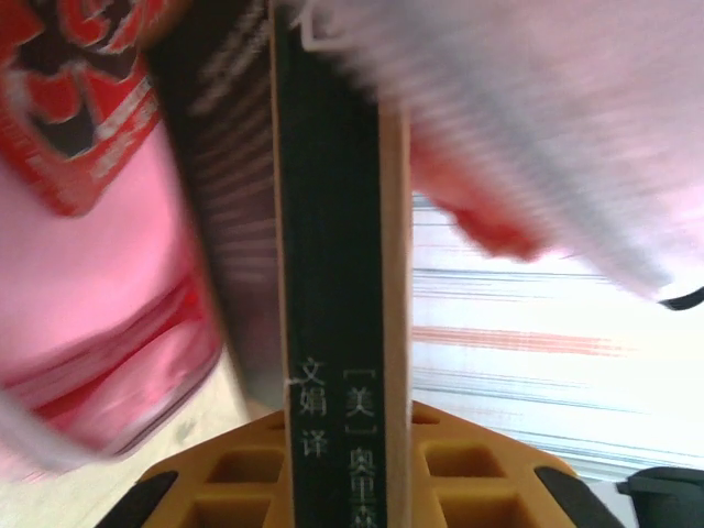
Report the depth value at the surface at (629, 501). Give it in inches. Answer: 13.6in
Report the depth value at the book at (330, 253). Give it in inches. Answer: 1.9in
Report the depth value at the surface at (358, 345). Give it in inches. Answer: 2.0in
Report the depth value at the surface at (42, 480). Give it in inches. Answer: 8.4in
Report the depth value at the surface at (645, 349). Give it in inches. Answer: 24.4in
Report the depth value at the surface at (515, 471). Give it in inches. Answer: 2.4in
